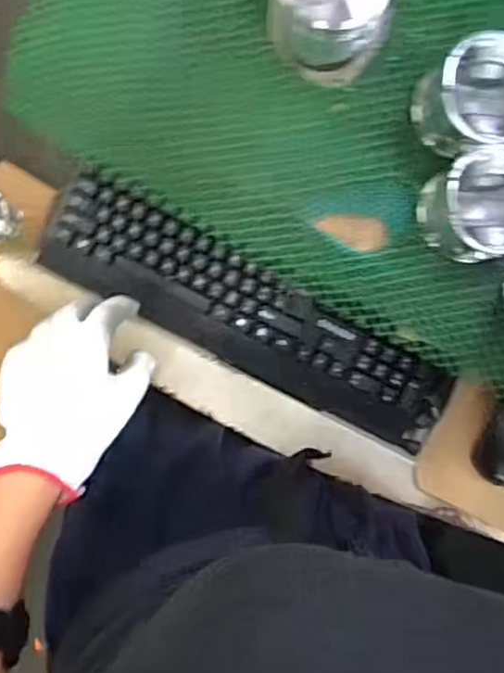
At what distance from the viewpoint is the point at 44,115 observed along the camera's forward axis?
2.180ft

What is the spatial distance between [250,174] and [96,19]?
211 millimetres

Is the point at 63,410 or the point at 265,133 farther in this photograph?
the point at 265,133

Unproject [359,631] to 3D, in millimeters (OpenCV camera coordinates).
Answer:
(42, 115, 262)

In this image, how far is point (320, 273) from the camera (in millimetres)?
629

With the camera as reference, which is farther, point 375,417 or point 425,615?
point 375,417

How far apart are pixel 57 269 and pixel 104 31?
252 mm

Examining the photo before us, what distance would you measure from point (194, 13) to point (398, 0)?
196 mm

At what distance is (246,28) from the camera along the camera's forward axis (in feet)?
2.006

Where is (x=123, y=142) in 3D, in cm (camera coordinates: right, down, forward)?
(-13.3, -20.3, 67.3)

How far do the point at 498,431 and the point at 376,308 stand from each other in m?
0.186

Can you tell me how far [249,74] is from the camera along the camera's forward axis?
2.053 feet

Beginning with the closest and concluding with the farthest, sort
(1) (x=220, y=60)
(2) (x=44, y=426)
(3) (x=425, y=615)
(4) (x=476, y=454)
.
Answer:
(3) (x=425, y=615)
(2) (x=44, y=426)
(1) (x=220, y=60)
(4) (x=476, y=454)

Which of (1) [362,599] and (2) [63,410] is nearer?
(1) [362,599]

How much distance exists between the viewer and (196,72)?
63.7 cm

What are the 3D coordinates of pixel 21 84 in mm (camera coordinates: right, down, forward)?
(-233, -255, 651)

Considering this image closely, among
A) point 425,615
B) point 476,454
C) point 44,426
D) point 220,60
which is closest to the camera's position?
point 425,615

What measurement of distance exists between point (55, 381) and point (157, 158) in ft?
0.999

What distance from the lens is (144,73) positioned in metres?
0.646

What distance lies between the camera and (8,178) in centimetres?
127.3

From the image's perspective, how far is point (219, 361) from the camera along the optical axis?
704 millimetres

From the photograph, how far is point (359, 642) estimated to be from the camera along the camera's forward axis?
25.7 centimetres

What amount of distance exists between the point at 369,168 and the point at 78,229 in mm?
315
